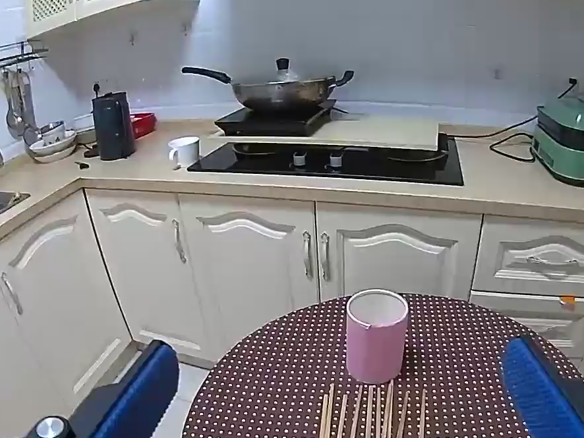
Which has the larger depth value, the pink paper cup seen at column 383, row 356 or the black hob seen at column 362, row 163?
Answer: The black hob lies farther out.
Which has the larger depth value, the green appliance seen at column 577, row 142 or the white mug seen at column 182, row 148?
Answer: The white mug lies farther out.
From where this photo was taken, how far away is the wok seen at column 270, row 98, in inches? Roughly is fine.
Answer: Looks like 43 in.
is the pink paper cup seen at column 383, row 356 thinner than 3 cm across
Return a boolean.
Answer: false
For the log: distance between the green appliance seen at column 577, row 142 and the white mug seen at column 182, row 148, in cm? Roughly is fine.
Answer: That's roughly 108 cm.
